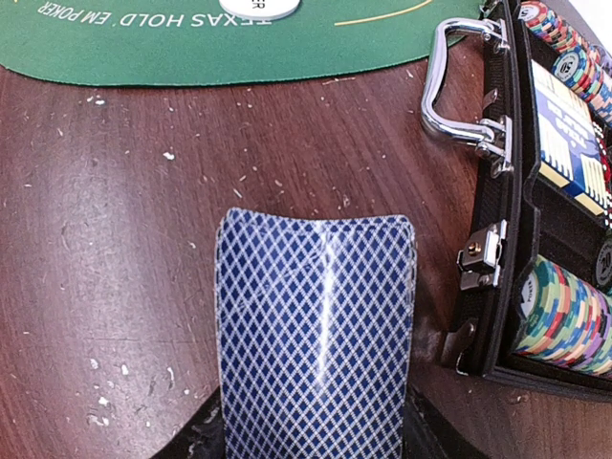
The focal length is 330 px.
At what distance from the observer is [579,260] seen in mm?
146

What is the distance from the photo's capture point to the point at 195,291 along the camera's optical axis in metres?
0.113

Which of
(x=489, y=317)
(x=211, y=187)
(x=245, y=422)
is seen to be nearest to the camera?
(x=245, y=422)

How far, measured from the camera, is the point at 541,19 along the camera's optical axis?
17.0cm

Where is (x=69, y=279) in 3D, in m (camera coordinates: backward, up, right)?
(-0.103, -0.021, -0.096)

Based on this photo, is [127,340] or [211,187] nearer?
[127,340]

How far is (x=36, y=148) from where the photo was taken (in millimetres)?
113

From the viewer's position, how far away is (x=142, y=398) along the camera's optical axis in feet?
0.321

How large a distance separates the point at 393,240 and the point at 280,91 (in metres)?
0.093

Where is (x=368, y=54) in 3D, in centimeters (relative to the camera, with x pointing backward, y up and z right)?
(-15.6, 9.2, 3.1)

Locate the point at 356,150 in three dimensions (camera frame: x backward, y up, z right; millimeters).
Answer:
(-140, 34, 20)

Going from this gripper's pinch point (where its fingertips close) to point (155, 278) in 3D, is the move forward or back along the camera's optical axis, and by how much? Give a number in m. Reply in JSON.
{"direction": "forward", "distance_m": 0.019}

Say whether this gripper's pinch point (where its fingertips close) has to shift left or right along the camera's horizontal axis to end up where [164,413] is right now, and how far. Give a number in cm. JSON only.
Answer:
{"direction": "left", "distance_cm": 5.5}

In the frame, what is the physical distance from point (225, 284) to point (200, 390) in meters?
0.051

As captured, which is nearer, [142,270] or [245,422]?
[245,422]

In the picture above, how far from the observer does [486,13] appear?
184mm

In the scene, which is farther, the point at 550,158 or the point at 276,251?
the point at 550,158

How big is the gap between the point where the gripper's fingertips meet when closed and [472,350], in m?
0.059

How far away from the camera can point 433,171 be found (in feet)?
0.477

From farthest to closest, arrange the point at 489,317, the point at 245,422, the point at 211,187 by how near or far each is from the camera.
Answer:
the point at 211,187
the point at 489,317
the point at 245,422

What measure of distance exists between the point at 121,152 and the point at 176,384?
0.097 m

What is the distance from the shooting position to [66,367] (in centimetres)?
9.4

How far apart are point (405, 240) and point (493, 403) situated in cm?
10.4

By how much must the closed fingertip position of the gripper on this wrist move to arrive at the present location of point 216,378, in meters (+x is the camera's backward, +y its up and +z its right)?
(-0.014, 0.000, -0.036)

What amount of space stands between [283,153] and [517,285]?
4.19 inches

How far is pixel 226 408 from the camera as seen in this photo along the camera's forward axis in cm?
7.7

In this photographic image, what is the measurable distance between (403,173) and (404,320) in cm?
7.8
